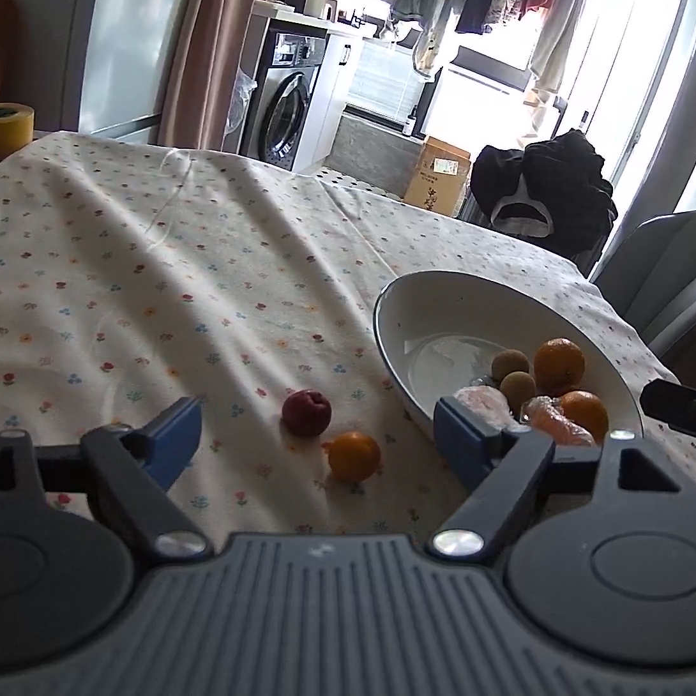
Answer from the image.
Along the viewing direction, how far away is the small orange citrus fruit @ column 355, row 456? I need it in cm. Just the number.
21.7
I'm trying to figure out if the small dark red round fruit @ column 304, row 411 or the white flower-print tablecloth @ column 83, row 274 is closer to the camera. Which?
small dark red round fruit
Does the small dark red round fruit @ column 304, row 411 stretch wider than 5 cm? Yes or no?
no
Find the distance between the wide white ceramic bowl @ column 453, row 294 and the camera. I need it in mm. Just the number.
354
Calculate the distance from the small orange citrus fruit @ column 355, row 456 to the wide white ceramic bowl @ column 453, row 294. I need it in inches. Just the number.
7.0
